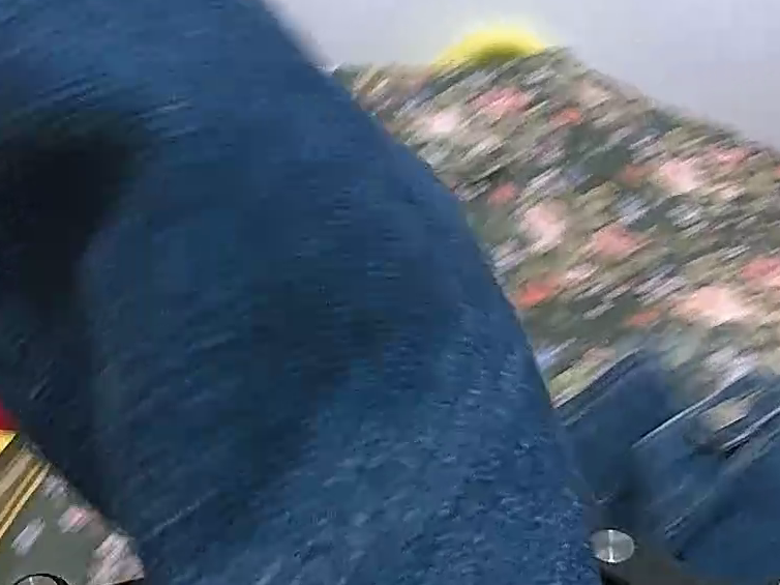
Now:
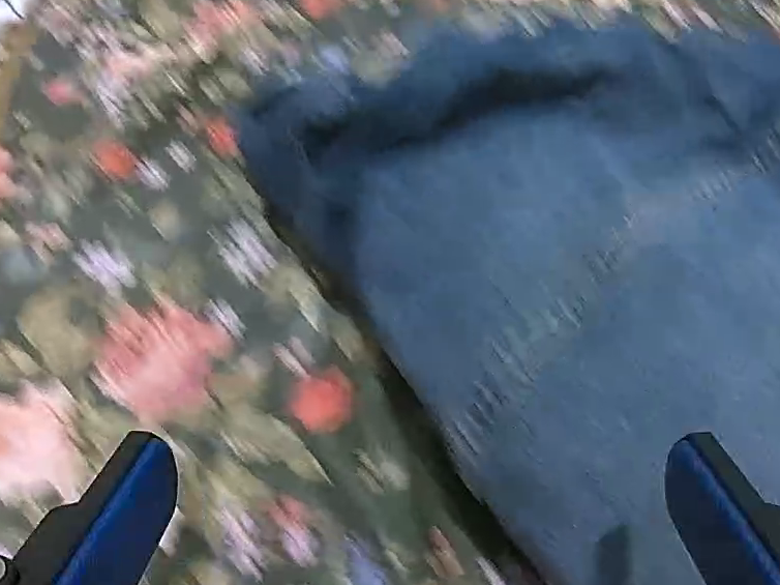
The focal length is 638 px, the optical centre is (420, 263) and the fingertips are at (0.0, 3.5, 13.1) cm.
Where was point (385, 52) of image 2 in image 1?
[587, 365]
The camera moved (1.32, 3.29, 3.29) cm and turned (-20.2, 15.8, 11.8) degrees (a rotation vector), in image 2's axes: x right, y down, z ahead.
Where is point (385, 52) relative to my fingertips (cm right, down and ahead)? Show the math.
In image 1: (587, 365)
Lens distortion: too large to triangulate
Depth: about 34.3 cm
Right of the camera: about -1.9 cm
Down from the camera: about -11.8 cm
Offset = (right, down, depth) - fingertips = (-1.9, -11.8, 34.3) - (0.0, 3.5, 13.1) = (-1.9, -15.3, 21.2) cm
Is that point where the fingertips would close? no
